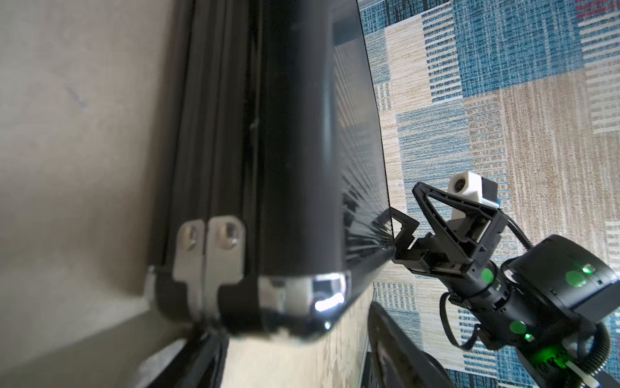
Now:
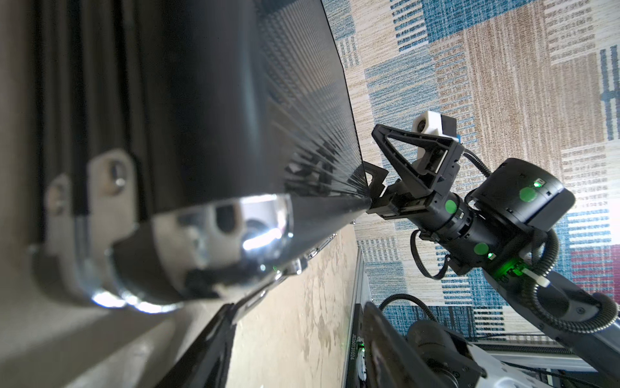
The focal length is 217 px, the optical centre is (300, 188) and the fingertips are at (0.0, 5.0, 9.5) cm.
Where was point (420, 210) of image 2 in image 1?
[454, 274]
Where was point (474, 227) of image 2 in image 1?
[511, 302]
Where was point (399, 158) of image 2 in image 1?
[439, 220]
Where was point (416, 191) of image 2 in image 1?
[453, 255]
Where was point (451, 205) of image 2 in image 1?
[488, 274]
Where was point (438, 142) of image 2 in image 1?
[481, 210]
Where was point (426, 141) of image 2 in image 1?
[468, 207]
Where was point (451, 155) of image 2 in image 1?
[494, 226]
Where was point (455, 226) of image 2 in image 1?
[491, 297]
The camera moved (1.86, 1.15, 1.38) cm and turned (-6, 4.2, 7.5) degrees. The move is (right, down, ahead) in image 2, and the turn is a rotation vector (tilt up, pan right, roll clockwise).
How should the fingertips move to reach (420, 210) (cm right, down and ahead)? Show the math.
Match in image 1: (454, 274)
Lens distortion: small, but non-square pixels can throw off triangulation
Depth: about 25.0 cm
Right of the camera: about 13.9 cm
Down from the camera: about 2.4 cm
Offset = (right, down, depth) - fingertips = (13.9, 2.4, 25.0) - (0.0, 5.0, 9.5) = (13.9, -2.6, 15.5) cm
If I closed now, would that point be between the fingertips? no
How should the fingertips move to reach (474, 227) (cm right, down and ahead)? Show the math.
Match in image 1: (511, 302)
Lens distortion: small, but non-square pixels can throw off triangulation
Depth: about 26.0 cm
Right of the camera: about 21.0 cm
Down from the camera: about 4.3 cm
Offset = (right, down, depth) - fingertips = (21.0, 4.3, 26.0) - (0.0, 5.0, 9.5) = (21.0, -0.7, 16.5) cm
If I closed now, would that point be between the fingertips? no
